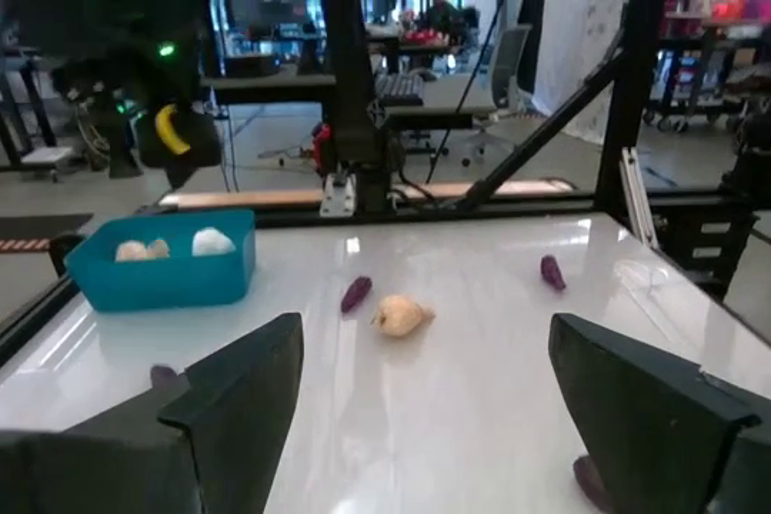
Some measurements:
Query: How far off is the garlic bulb seen at (401, 314) from the hand's fingertips?
Result: 0.337 m
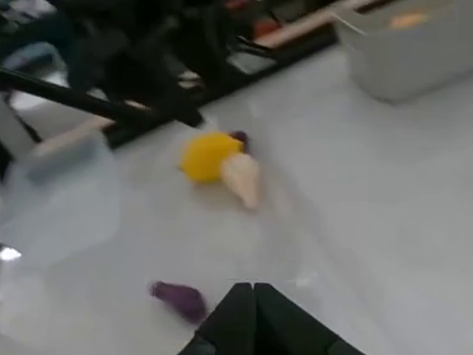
Query: How far off is the beige garlic bulb seen at (238, 166) from the hand's fingertips?
Result: 0.308 m
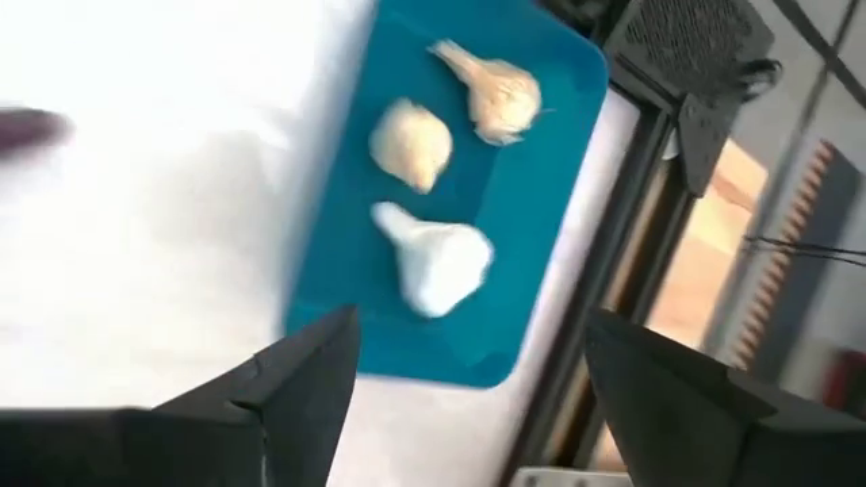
Query: How far off is the pale garlic bulb seen at (504, 85) from the hand's fingertips?
Result: 0.164 m
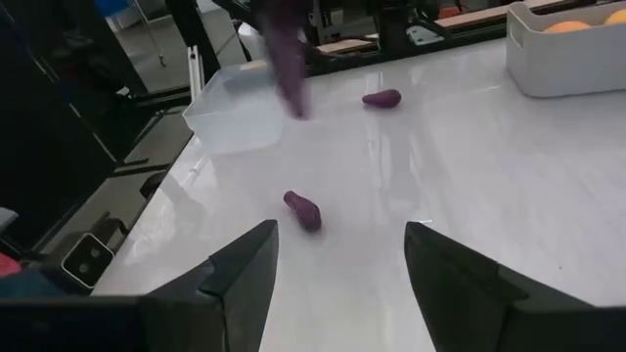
Query: How far off is the small eggplant seen at (305, 209) from the hand's fingertips?
Result: 0.192 m
